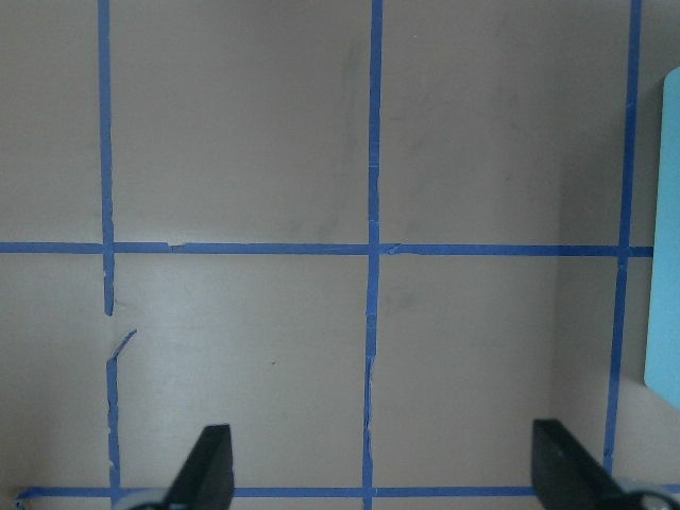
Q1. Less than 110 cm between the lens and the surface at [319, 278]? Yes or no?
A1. Yes.

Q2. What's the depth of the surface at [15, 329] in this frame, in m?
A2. 0.465 m.

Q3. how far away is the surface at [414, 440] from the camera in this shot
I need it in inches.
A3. 19.0 in.

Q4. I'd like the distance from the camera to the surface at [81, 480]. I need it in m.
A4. 0.481 m.

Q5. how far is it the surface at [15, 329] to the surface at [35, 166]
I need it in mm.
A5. 155 mm.

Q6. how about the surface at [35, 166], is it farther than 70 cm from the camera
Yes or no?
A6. No.

